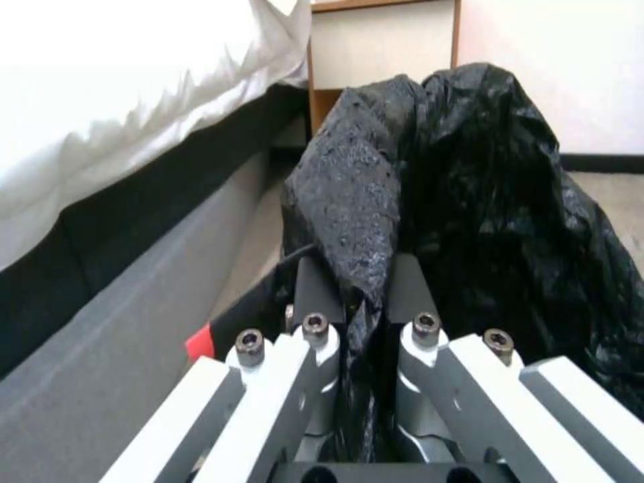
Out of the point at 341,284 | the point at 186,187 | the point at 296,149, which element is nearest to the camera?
the point at 341,284

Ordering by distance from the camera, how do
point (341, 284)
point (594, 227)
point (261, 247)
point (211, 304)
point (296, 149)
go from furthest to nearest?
point (296, 149), point (261, 247), point (211, 304), point (594, 227), point (341, 284)

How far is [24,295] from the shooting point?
0.37 metres

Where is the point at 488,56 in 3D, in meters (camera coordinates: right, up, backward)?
(0.536, 0.461, -1.058)

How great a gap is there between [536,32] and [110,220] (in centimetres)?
118.5

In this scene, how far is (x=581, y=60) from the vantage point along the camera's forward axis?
98.6 cm

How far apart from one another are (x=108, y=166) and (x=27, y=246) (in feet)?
0.36

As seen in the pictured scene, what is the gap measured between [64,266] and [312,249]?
0.43m

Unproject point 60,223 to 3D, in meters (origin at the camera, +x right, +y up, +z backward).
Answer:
(-0.316, 0.020, -0.393)

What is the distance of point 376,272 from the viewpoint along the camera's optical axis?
0.331 feet

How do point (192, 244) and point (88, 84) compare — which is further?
point (192, 244)

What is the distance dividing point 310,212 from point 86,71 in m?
0.38

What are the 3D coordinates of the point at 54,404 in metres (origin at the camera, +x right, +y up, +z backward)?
(-0.322, -0.142, -0.391)

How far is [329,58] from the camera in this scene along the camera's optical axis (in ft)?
2.95

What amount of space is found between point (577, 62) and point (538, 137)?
1.11m

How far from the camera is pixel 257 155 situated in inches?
42.83

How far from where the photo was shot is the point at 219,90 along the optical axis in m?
0.59

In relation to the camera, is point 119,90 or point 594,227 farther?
point 119,90

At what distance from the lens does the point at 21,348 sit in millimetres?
374

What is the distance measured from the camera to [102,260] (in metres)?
0.46

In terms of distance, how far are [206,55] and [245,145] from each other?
270 mm

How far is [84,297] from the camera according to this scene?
444 mm

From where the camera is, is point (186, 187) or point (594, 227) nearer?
point (594, 227)
